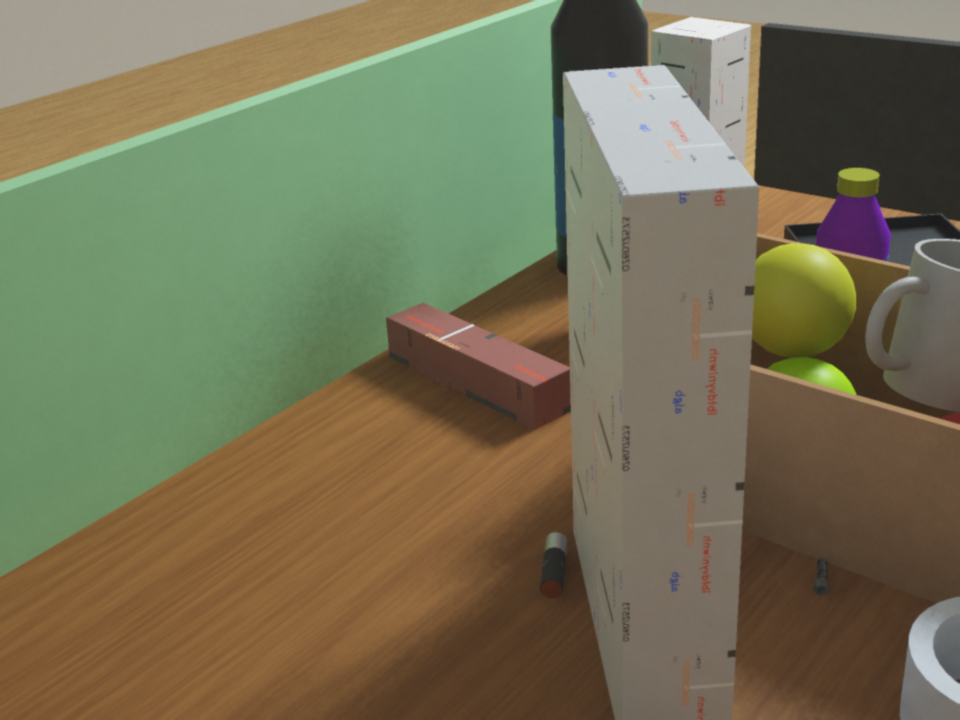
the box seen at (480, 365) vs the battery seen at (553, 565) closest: the battery
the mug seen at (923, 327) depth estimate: 78.5 cm
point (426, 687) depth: 70.9 cm
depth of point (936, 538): 73.3 cm
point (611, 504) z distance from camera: 62.3 cm
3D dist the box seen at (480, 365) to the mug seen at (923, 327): 33.9 cm
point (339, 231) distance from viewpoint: 110.8 cm
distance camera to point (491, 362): 97.4 cm
